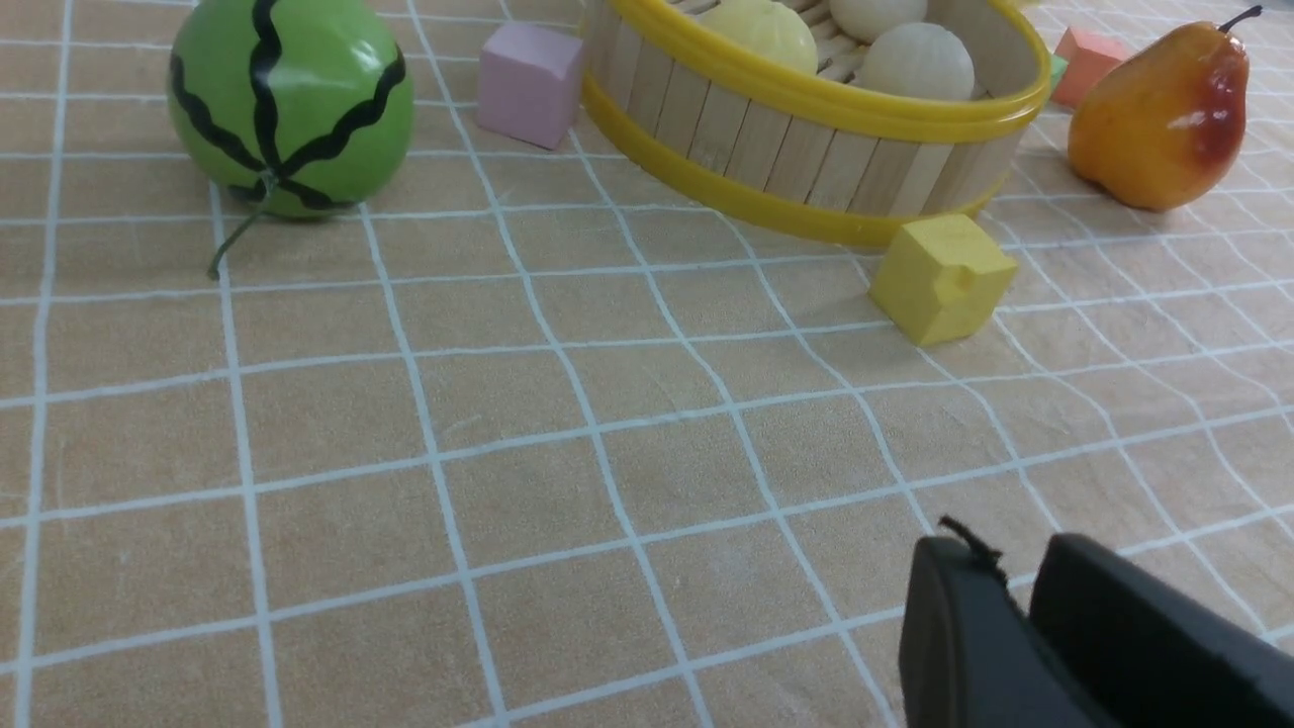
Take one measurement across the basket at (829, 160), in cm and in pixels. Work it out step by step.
Actual size ≈ 18.1 cm
Edges: (594, 122), (1029, 122)
Apparent size = 1029 - 594 = 435 px
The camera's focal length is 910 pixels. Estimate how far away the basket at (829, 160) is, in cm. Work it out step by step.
Depth = focal length · actual size / apparent size = 910 · 18.1 / 435 = 37.9 cm
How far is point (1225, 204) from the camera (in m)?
0.51
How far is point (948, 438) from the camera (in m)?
0.31
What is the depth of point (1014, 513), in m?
0.29
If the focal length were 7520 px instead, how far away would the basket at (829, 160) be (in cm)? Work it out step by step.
Depth = focal length · actual size / apparent size = 7520 · 18.1 / 435 = 312.9 cm
